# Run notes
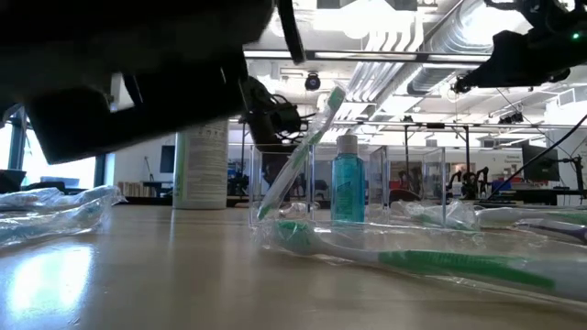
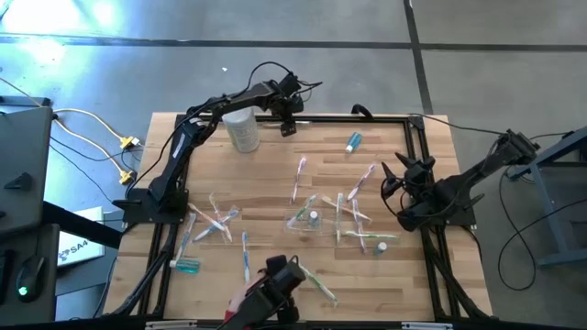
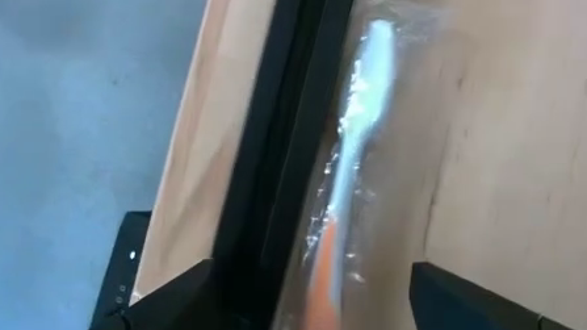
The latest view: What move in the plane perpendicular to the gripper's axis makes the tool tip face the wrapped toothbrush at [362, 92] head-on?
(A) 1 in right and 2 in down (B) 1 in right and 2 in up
(B) 1 in right and 2 in up
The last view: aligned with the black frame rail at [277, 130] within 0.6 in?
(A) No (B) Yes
(A) No
